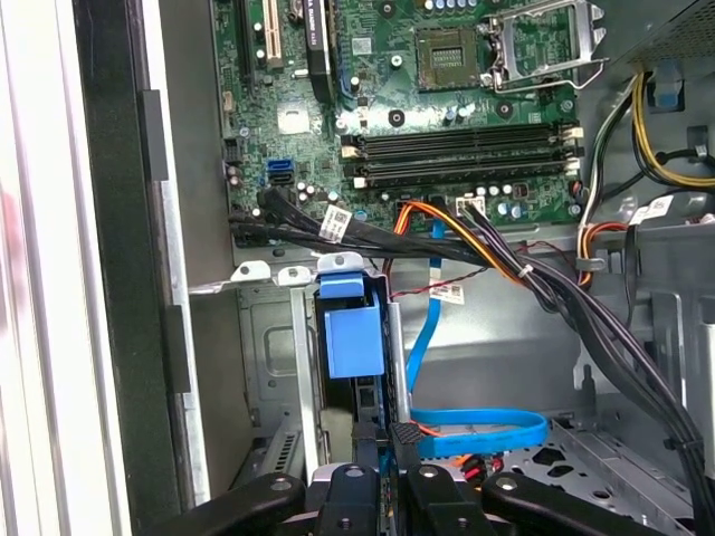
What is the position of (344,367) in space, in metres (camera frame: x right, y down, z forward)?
(-0.004, 0.036, 0.170)

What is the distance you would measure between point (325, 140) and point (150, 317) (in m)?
0.194

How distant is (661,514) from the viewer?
20.4 cm

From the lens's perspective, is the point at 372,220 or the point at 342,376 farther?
the point at 372,220

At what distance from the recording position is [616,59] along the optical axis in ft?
0.887

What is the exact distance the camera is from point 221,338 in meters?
0.270

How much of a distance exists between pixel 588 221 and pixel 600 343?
0.113 metres

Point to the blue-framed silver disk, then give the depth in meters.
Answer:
(351, 340), 0.170 meters

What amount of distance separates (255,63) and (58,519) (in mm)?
370

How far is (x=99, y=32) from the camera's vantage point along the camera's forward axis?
149 millimetres

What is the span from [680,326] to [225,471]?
250mm

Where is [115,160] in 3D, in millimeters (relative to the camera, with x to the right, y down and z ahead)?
(-82, -39, 151)

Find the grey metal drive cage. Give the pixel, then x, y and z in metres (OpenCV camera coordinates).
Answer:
(263,335), at (-0.067, 0.046, 0.323)

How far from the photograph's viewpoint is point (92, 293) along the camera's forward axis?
0.329 m

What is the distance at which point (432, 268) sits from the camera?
267 mm

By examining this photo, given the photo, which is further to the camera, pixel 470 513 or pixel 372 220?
pixel 372 220

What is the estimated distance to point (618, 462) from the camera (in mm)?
263

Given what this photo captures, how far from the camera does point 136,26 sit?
6.03 inches
